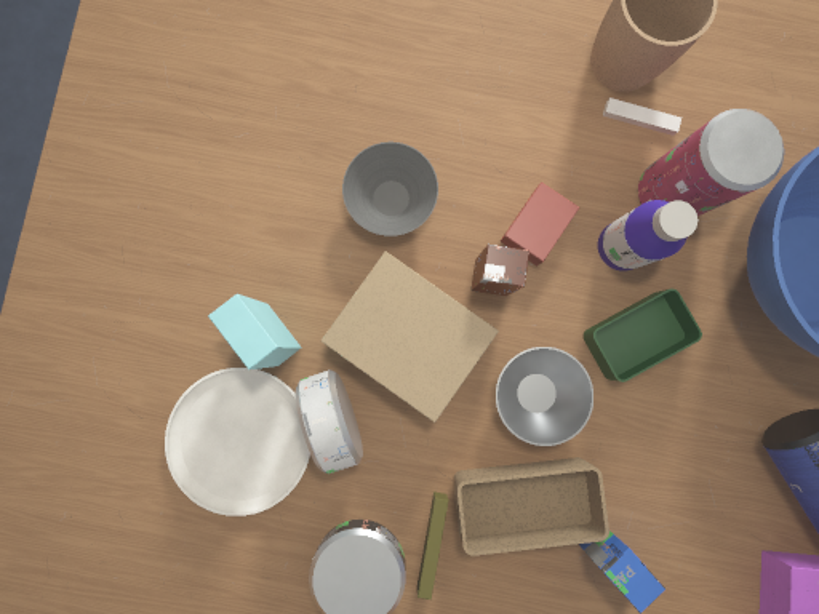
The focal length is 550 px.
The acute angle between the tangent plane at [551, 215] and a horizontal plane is 0°.
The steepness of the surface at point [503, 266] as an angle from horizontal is 0°.
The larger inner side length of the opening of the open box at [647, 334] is 0.087 m.
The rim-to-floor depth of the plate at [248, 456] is 0.008 m.
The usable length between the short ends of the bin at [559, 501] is 0.121 m.
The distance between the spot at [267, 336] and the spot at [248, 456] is 0.153 m.
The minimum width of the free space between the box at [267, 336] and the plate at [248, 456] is 0.009 m.
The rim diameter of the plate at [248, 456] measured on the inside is 0.131 m.
